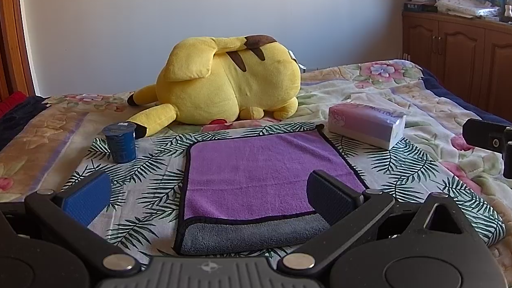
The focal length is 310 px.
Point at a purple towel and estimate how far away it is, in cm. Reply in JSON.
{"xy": [243, 192], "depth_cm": 44.8}
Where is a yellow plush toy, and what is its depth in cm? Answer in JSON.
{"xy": [209, 79], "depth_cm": 75.7}
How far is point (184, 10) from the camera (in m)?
1.721
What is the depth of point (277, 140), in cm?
60.9
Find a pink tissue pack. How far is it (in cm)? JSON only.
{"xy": [375, 126], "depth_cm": 53.6}
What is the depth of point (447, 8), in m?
1.268
